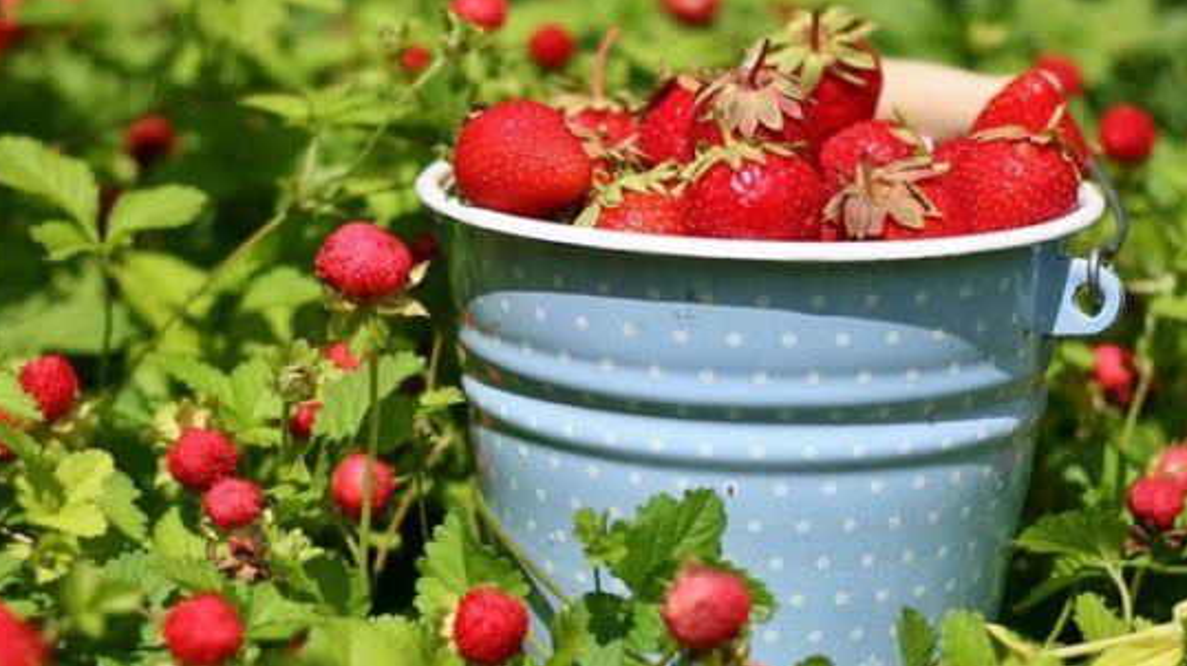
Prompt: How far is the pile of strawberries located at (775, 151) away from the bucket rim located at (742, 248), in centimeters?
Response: Around 4 cm, point to point.

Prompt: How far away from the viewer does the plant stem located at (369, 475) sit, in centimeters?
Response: That's 54 cm.

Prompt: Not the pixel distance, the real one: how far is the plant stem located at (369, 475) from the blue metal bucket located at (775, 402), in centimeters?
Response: It comes to 8 cm.

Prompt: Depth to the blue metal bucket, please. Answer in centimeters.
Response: Roughly 53 cm from the viewpoint.

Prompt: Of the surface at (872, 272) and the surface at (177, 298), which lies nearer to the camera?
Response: The surface at (872, 272).

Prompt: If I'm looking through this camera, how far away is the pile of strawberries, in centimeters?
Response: 55 cm, roughly.

